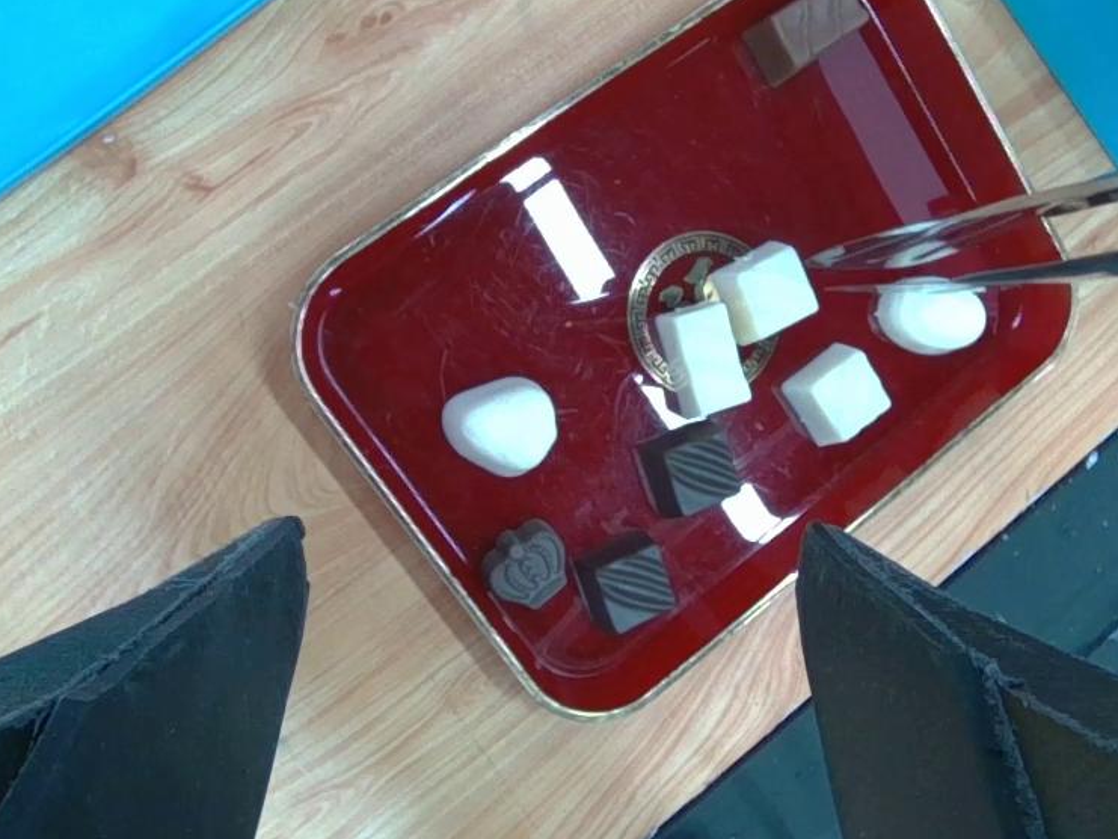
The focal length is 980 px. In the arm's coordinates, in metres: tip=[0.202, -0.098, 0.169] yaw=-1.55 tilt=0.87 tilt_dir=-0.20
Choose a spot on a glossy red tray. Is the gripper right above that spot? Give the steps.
Glossy red tray: pixel (512, 282)
Going straight down, the gripper lands at: (426, 469)
Offset right in the image ≈ 0.027 m
Offset up in the image ≈ 0.058 m
Image right, in the arm's axes = (cos(yaw), sin(yaw)) = (cos(-1.55), sin(-1.55)) = (0.021, -1.000)
Image up, in the arm's axes = (-sin(yaw), cos(yaw)) = (1.000, 0.021)
Move = offset right * image right + offset up * image up = 0.027 * (0.021, -1.000) + 0.058 * (1.000, 0.021) = (0.059, -0.026) m
Target = tip + move = (0.202, -0.098) + (0.059, -0.026) = (0.261, -0.124) m
Distance to move = sqrt(0.059^2 + (-0.026)^2) = 0.064 m
Lined up (within 0.02 m)? 0.064 >= 0.02, so no
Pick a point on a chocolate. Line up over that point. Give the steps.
Chocolate: pixel (826, 14)
Going straight down, the gripper lands at: (426, 469)
Offset right in the image ≈ 0.126 m
Offset up in the image ≈ 0.147 m
Image right, in the arm's axes = (cos(yaw), sin(yaw)) = (cos(-1.55), sin(-1.55)) = (0.021, -1.000)
Image up, in the arm's axes = (-sin(yaw), cos(yaw)) = (1.000, 0.021)
Move = offset right * image right + offset up * image up = 0.126 * (0.021, -1.000) + 0.147 * (1.000, 0.021) = (0.150, -0.123) m
Target = tip + move = (0.202, -0.098) + (0.150, -0.123) = (0.352, -0.221) m
Distance to move = sqrt(0.150^2 + (-0.123)^2) = 0.194 m
Already lined up (within 0.02 m)? 0.194 >= 0.02, so no
